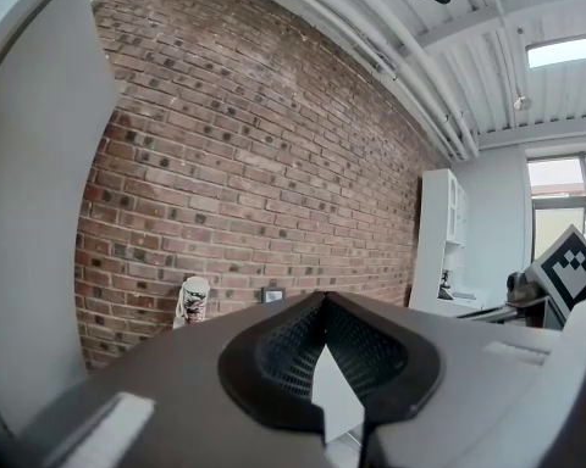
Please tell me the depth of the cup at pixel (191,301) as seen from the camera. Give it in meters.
0.585 meters.
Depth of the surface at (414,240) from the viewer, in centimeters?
147.6 centimeters.
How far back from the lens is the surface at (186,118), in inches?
23.1 inches.
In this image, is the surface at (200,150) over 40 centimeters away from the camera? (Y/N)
Y.
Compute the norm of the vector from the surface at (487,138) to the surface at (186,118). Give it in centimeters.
326.6 centimeters.
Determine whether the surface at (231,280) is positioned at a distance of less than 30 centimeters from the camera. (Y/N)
N.
